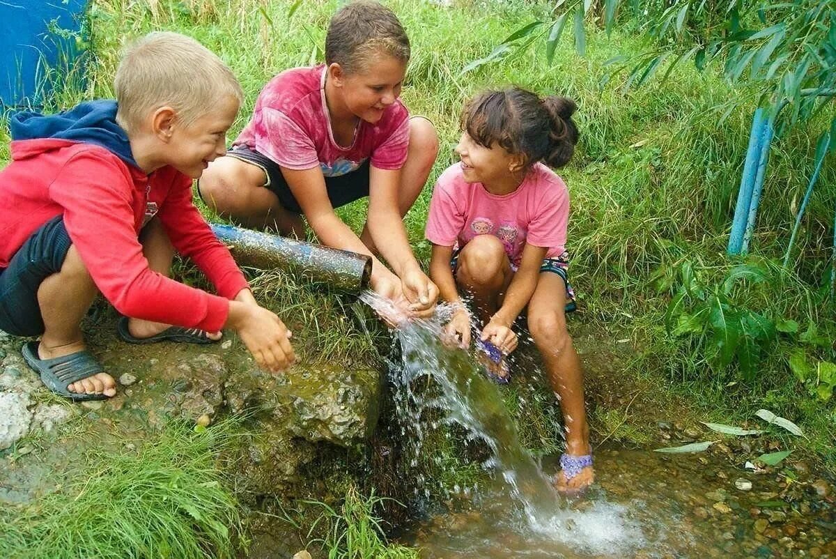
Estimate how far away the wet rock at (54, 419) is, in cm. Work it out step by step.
Opposite edges: (33, 418), (70, 418)
Physical span ≈ 11.0 cm
Span in the image = 70 - 33 = 37 px
Focal length ≈ 780 px
Depth = focal length · physical span / span in the image = 780 · 11.0 / 37 = 231.9 cm
